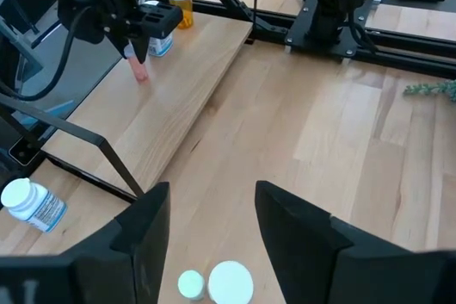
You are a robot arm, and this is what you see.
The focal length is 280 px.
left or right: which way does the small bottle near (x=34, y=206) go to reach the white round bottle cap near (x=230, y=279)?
Right
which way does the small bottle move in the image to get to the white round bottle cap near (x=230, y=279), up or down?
Down
